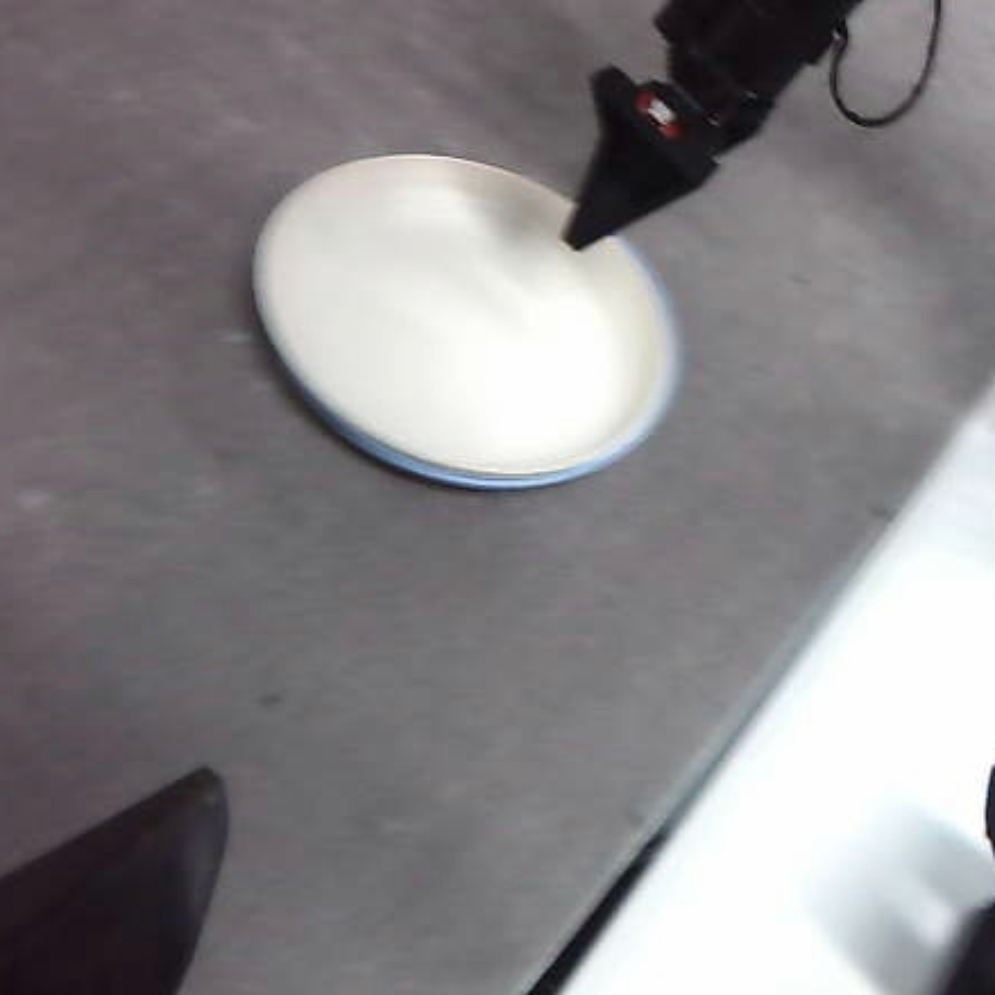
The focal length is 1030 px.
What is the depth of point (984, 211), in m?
0.689
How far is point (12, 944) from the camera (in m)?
0.085
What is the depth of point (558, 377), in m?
0.533
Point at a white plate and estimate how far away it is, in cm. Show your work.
Position in the image: (463, 318)
Endpoints: (286, 200), (635, 444)
Size in pixels = √((635 - 286)² + (444 - 200)²) = 426 px
Physical size ≈ 21.7 cm
Depth = focal length × physical size / size in pixels = 1030 × 21.7 / 426 = 52.5 cm
